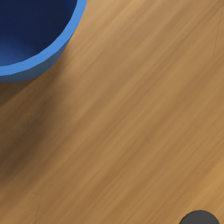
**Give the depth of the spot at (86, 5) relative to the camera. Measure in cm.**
26.9cm

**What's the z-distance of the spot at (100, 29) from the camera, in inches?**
10.6in

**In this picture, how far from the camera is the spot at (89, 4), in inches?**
10.6in

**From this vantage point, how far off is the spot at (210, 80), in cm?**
28.1cm

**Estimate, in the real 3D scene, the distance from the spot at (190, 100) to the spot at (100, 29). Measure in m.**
0.066m

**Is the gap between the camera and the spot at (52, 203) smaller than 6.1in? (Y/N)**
N

